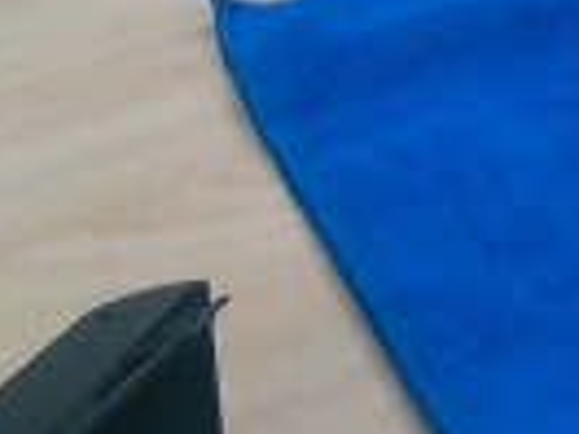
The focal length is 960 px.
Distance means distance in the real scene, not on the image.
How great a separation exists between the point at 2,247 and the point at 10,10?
93 millimetres

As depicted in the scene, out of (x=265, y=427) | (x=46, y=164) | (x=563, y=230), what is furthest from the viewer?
(x=46, y=164)

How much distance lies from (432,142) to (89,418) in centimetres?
16.1

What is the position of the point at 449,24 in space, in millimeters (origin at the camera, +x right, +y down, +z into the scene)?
(43, -51, 254)

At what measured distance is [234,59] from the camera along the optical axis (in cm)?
25.7

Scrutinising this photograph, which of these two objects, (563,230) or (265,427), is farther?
(563,230)

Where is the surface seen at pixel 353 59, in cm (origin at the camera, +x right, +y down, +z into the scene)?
(1.7, -4.0, 24.9)

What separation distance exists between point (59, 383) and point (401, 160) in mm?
151

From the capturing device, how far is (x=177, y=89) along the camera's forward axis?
254mm

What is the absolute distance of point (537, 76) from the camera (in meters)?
0.237

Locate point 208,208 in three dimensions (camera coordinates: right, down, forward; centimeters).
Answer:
(-1.7, -0.2, 22.1)

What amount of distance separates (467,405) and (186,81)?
0.122m

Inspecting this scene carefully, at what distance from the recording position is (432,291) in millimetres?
193

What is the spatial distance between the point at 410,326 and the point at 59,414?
12.0 cm

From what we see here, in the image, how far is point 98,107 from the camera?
0.824ft

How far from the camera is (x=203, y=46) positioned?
0.873 feet

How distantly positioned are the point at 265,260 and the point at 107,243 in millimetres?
35

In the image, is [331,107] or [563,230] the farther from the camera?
[331,107]

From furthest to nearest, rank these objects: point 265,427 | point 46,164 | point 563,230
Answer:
1. point 46,164
2. point 563,230
3. point 265,427

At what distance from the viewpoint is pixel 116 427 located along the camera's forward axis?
0.256 ft

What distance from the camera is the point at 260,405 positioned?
181mm

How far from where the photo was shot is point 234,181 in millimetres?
226

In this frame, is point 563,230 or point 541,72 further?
point 541,72
